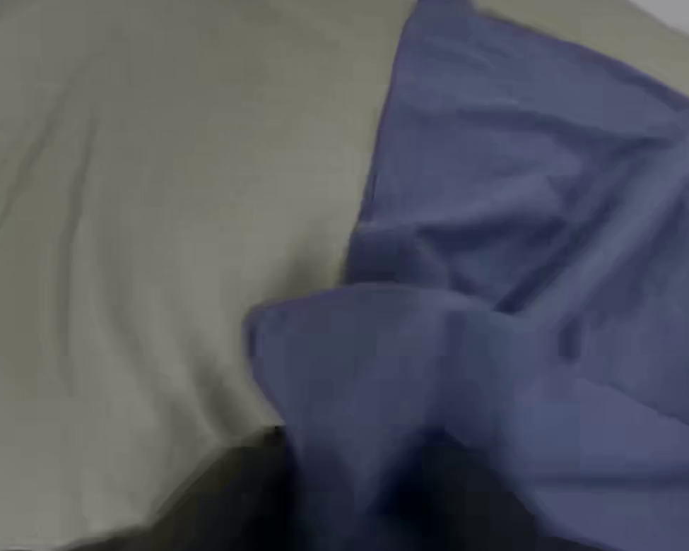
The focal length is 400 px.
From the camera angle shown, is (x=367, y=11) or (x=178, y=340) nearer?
(x=178, y=340)

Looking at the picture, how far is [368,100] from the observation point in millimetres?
208

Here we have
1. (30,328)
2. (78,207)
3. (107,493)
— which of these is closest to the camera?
(107,493)

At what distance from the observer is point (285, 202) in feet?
0.546

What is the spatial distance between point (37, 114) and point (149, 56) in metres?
0.081

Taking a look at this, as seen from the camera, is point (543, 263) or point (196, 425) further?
point (543, 263)

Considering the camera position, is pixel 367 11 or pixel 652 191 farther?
pixel 367 11

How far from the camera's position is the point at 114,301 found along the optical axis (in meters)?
0.135

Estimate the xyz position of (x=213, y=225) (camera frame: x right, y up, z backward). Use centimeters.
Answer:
(-5.3, 2.0, -15.7)

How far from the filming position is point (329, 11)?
0.864 feet

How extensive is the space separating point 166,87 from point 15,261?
0.126 metres

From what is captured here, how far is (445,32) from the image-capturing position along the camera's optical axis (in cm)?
26.2

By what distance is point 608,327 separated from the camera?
14.7cm

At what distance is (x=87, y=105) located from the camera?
0.188 meters

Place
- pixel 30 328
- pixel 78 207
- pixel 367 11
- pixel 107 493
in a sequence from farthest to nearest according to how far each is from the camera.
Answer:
pixel 367 11 > pixel 78 207 > pixel 30 328 > pixel 107 493

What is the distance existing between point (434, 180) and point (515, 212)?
40mm

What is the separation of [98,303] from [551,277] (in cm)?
18.1

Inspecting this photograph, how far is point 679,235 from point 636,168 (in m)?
0.050

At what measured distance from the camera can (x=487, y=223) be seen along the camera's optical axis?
16.5 cm

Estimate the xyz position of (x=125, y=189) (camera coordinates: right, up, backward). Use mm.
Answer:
(-99, 38, -161)

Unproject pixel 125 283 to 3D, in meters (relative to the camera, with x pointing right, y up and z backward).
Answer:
(-0.084, -0.003, -0.140)

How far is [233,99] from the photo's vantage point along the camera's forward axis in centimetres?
19.8

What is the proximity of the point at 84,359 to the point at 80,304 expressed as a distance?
2.3 centimetres
